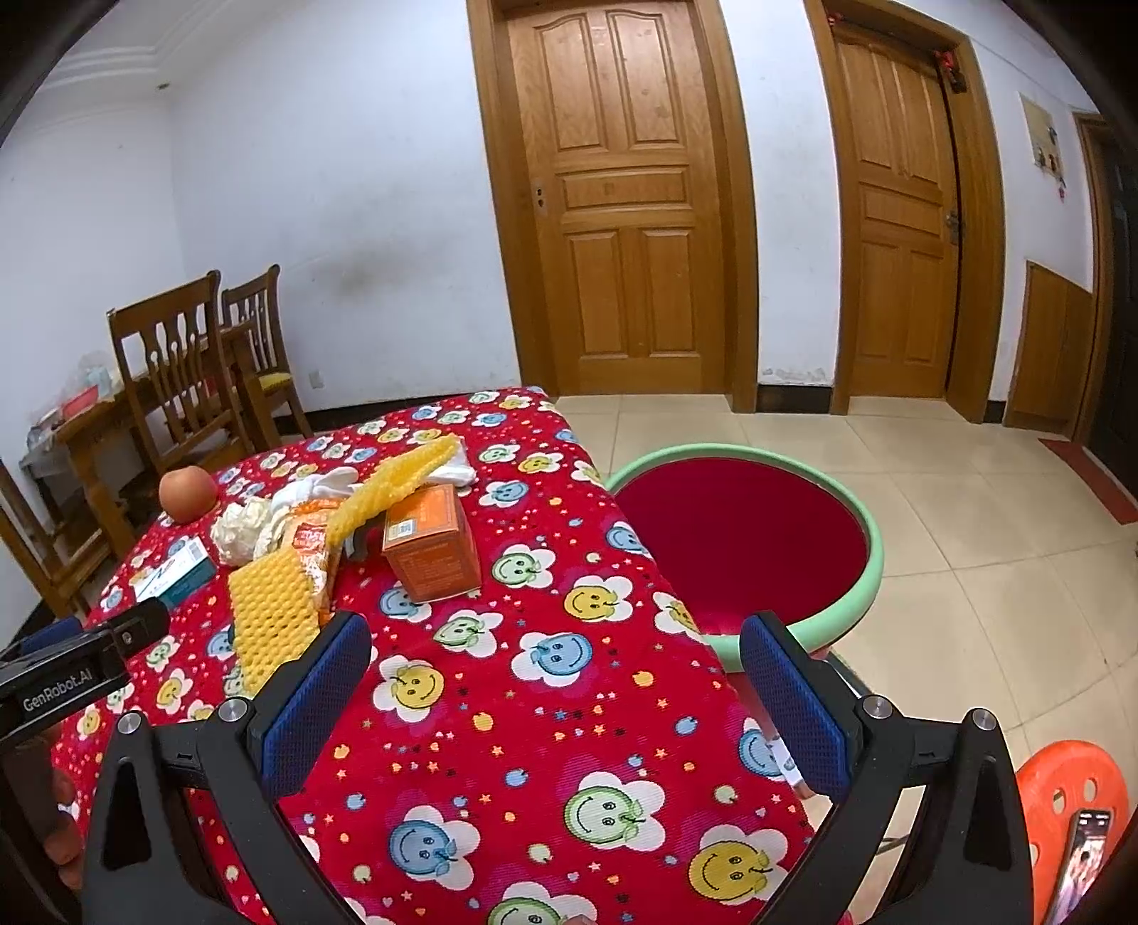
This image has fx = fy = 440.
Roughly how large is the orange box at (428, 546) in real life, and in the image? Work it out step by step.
Real span ~ 6.3 cm
Edges: (412, 494), (444, 597)
Span in pixels = sqrt((444 - 412)**2 + (597 - 494)**2) = 108 px
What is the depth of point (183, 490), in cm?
36.5
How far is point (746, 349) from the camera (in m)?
1.558
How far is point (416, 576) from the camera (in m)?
0.235
